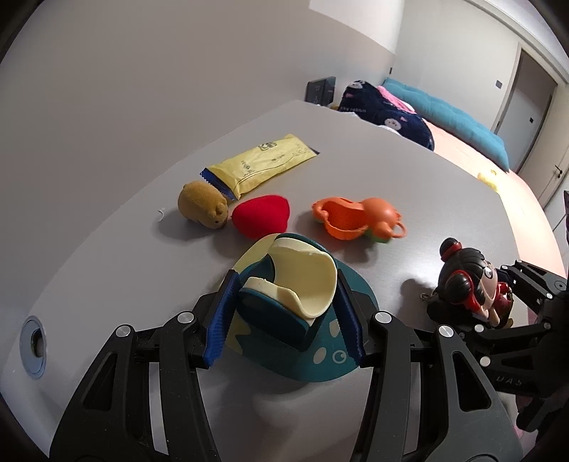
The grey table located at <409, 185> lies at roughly 10.1 inches from the camera.
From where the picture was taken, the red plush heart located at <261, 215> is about 6.4 inches away.
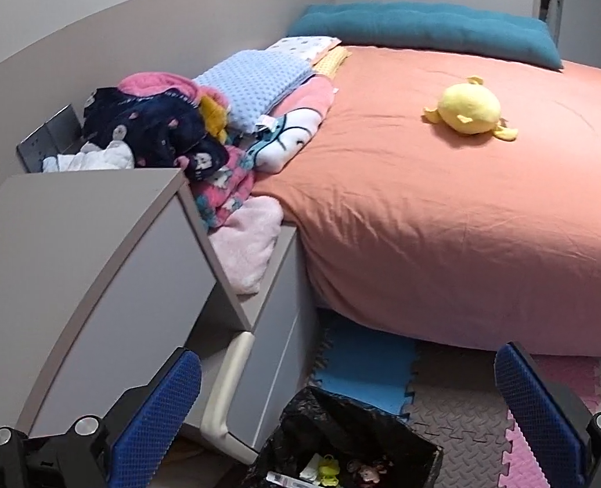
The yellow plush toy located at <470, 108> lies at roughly 32.6 inches from the camera.
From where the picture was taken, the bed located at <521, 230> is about 25.2 inches away.
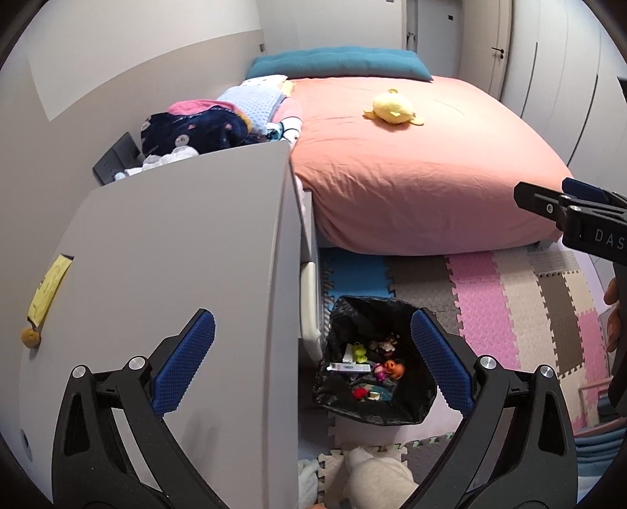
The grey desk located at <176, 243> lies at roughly 9.4 inches from the camera.
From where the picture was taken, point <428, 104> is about 42.4 inches away.
